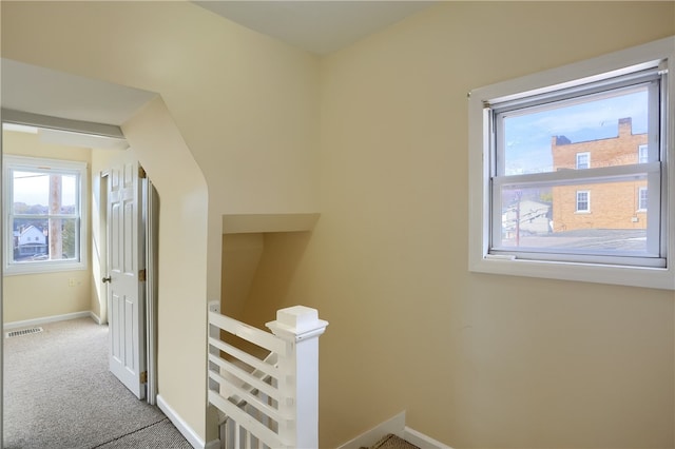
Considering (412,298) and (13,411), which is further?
(13,411)

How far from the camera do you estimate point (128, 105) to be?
201 centimetres

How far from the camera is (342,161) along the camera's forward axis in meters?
2.46

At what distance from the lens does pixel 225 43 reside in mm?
2080

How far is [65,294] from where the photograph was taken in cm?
484

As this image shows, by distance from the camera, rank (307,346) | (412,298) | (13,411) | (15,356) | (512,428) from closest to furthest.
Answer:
(307,346) < (512,428) < (412,298) < (13,411) < (15,356)

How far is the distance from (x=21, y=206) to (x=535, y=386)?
585 centimetres

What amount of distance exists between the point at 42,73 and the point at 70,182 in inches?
160

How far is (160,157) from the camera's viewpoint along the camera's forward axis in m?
2.28

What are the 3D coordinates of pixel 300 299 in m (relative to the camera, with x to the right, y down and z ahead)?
(-0.30, 0.60, 2.83)

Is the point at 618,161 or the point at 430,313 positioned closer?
the point at 618,161

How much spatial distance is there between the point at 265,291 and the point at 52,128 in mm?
1921

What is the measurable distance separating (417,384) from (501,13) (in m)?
2.01

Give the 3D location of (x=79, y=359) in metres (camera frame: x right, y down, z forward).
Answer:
(-2.58, 1.35, 3.54)

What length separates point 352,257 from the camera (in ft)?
7.93

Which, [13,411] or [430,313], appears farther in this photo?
[13,411]

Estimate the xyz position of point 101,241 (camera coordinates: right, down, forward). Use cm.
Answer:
(-317, 23, 477)

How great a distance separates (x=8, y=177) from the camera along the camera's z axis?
4434 mm

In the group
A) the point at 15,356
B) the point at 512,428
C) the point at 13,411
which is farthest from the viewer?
the point at 15,356

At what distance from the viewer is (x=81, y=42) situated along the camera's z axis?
1.61 m

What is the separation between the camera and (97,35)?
1.65m

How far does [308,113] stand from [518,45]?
53.9 inches

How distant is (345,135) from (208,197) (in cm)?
99
